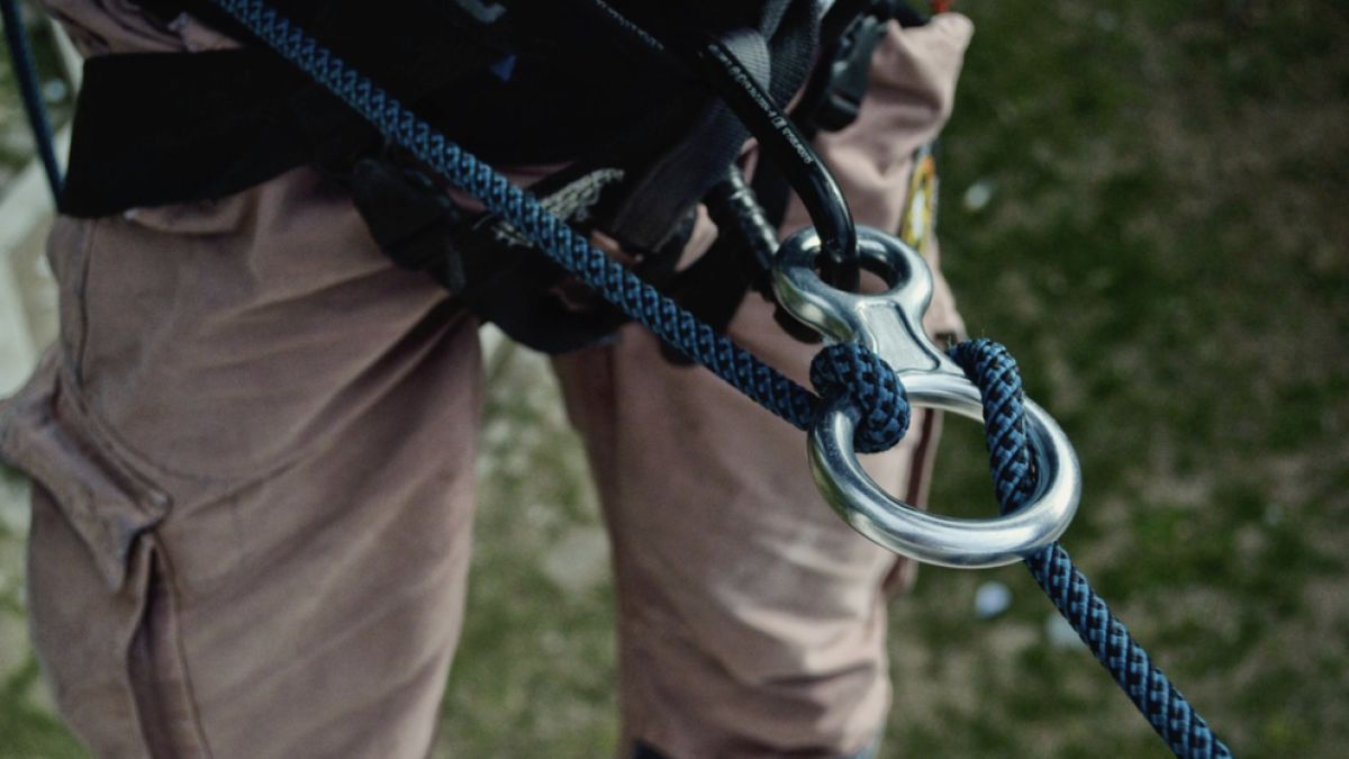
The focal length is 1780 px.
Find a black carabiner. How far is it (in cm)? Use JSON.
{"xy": [788, 161], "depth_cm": 53.3}
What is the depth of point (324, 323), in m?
0.622
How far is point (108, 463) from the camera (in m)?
0.632
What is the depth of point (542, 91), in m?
0.585
